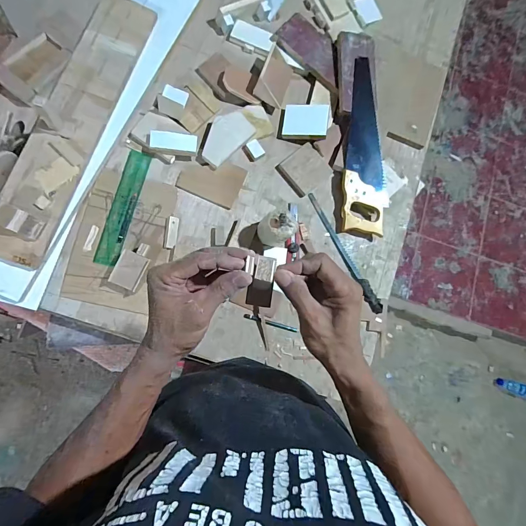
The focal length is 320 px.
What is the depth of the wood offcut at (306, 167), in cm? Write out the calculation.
Endpoints: (288, 185), (322, 156)
Real size ≈ 10.3 cm
Size in the image = √((322 - 288)² + (185 - 156)²) = 45 px
Distance = focal length · real size / size in the image = 320 · 10.3 / 45 = 73.2 cm
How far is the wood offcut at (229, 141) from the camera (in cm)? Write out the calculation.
Endpoints: (198, 159), (245, 118)
Real size ≈ 14.2 cm
Size in the image = √((245 - 198)² + (159 - 118)²) = 62 px
Distance = focal length · real size / size in the image = 320 · 14.2 / 62 = 73.3 cm
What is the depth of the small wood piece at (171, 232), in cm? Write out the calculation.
Endpoints: (173, 216), (168, 249)
Real size ≈ 7.2 cm
Size in the image = √((173 - 168)² + (249 - 216)²) = 33 px
Distance = focal length · real size / size in the image = 320 · 7.2 / 33 = 69.8 cm
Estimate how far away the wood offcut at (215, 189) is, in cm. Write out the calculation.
Endpoints: (180, 171), (237, 197)
Real size ≈ 14.0 cm
Size in the image = √((237 - 180)² + (197 - 171)²) = 63 px
Distance = focal length · real size / size in the image = 320 · 14.0 / 63 = 71.1 cm
